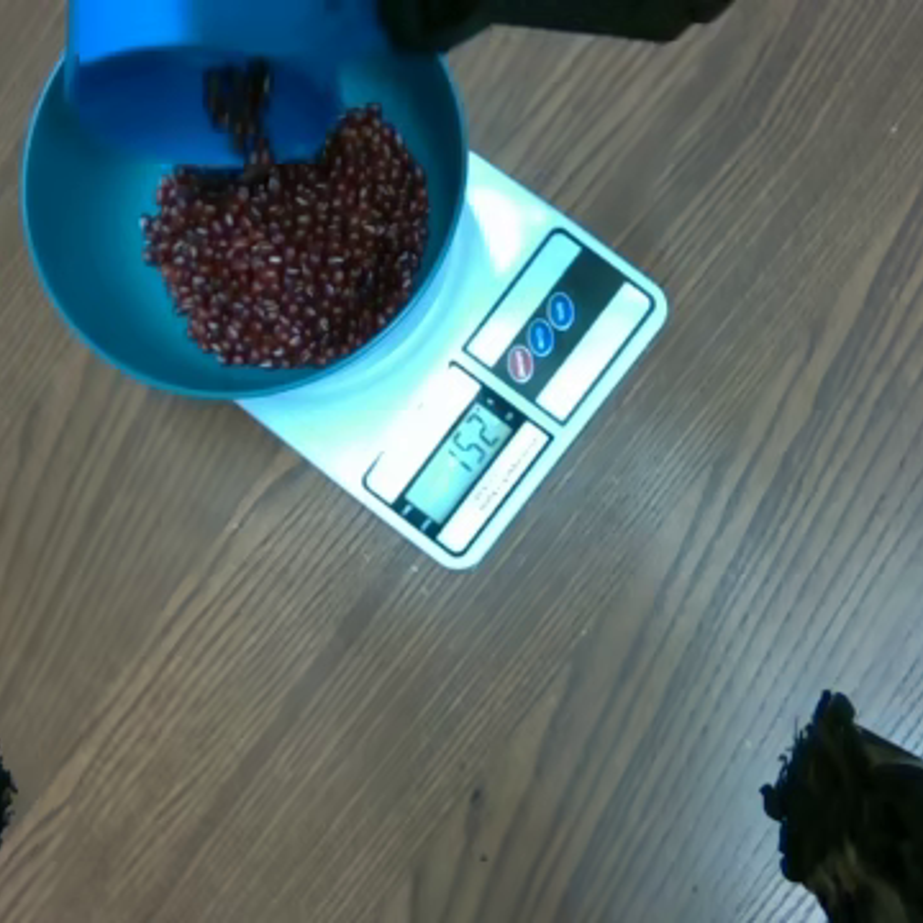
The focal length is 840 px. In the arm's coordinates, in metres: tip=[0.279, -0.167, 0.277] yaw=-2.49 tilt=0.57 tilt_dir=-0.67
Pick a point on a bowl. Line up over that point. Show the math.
Bowl: at (85, 180)
Where the gripper would land: (505, 596)
Offset right in the picture ≈ -0.165 m
Offset up in the picture ≈ 0.168 m
Picture right, in the arm's axes = (cos(yaw), sin(yaw)) = (cos(-2.49), sin(-2.49)) = (-0.795, -0.606)
Picture up, in the arm's axes = (-sin(yaw), cos(yaw)) = (0.606, -0.795)
Move = offset right * picture right + offset up * picture up = -0.165 * (-0.795, -0.606) + 0.168 * (0.606, -0.795) = (0.233, -0.034) m
Goal = tip + move = (0.279, -0.167) + (0.233, -0.034) = (0.512, -0.201) m
Length of the move = sqrt(0.233^2 + (-0.034)^2) = 0.235 m
Already lined up (within 0.02 m)? 0.235 >= 0.02, so no
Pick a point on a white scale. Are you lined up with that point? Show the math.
White scale: at (439, 426)
Where the gripper would land: (505, 596)
Offset right in the picture ≈ -0.027 m
Offset up in the picture ≈ 0.073 m
Picture right, in the arm's axes = (cos(yaw), sin(yaw)) = (cos(-2.49), sin(-2.49)) = (-0.795, -0.606)
Picture up, in the arm's axes = (-sin(yaw), cos(yaw)) = (0.606, -0.795)
Move = offset right * picture right + offset up * picture up = -0.027 * (-0.795, -0.606) + 0.073 * (0.606, -0.795) = (0.066, -0.042) m
Goal = tip + move = (0.279, -0.167) + (0.066, -0.042) = (0.345, -0.209) m
Length of the move = sqrt(0.066^2 + (-0.042)^2) = 0.078 m
Lined up (within 0.02 m)? 0.078 >= 0.02, so no
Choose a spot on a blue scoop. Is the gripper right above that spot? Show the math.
Blue scoop: at (142, 42)
Where the gripper would land: (505, 596)
Offset right in the picture ≈ -0.090 m
Offset up in the picture ≈ 0.159 m
Picture right, in the arm's axes = (cos(yaw), sin(yaw)) = (cos(-2.49), sin(-2.49)) = (-0.795, -0.606)
Picture up, in the arm's axes = (-sin(yaw), cos(yaw)) = (0.606, -0.795)
Move = offset right * picture right + offset up * picture up = -0.090 * (-0.795, -0.606) + 0.159 * (0.606, -0.795) = (0.168, -0.072) m
Goal = tip + move = (0.279, -0.167) + (0.168, -0.072) = (0.447, -0.239) m
Length of the move = sqrt(0.168^2 + (-0.072)^2) = 0.183 m
Lined up (within 0.02 m)? 0.183 >= 0.02, so no
